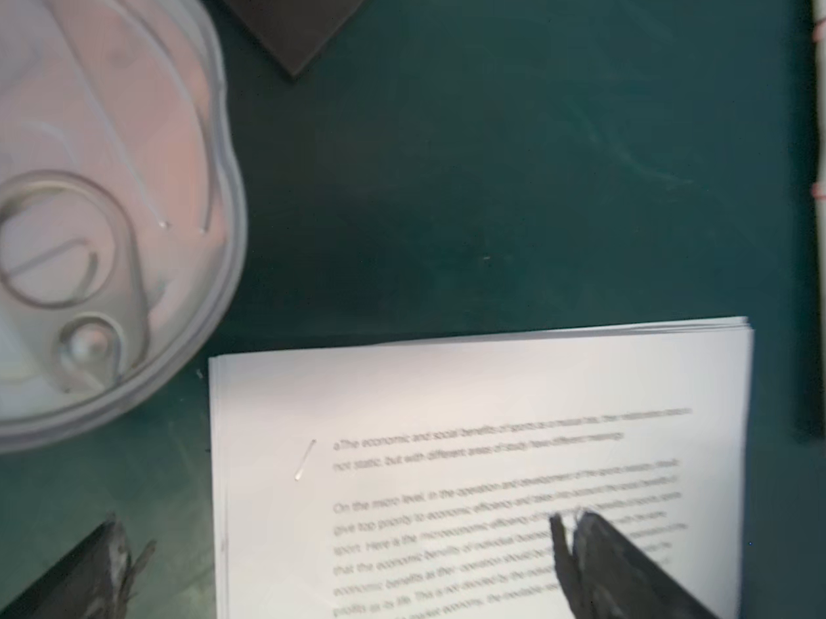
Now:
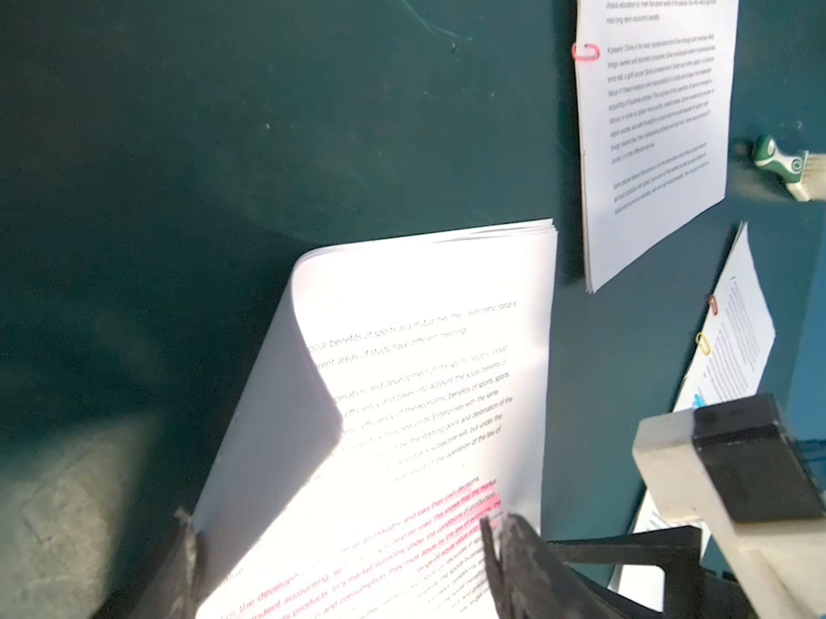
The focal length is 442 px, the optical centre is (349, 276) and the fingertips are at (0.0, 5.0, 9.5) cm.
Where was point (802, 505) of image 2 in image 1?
out of view
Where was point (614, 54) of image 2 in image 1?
out of view
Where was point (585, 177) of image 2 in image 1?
out of view
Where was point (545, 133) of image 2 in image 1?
[777, 272]
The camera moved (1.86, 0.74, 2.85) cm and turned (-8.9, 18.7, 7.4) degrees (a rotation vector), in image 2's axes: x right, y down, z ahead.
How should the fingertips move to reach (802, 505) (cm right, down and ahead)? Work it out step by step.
Match in image 1: out of view, so can't triangulate
Estimated depth: about 14.7 cm
Right of the camera: about 15.2 cm
Down from the camera: about 7.1 cm
Offset = (right, down, depth) - fingertips = (15.2, 7.1, 14.7) - (0.0, 5.0, 9.5) = (15.2, 2.1, 5.2) cm
Is that point where the fingertips would close? no
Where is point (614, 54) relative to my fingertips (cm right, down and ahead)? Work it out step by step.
Match in image 1: out of view, so can't triangulate
Estimated depth: about 22.1 cm
Right of the camera: about 13.3 cm
Down from the camera: about -10.5 cm
Offset = (right, down, depth) - fingertips = (13.3, -10.5, 22.1) - (0.0, 5.0, 9.5) = (13.3, -15.5, 12.6) cm
Is that point where the fingertips would close? no
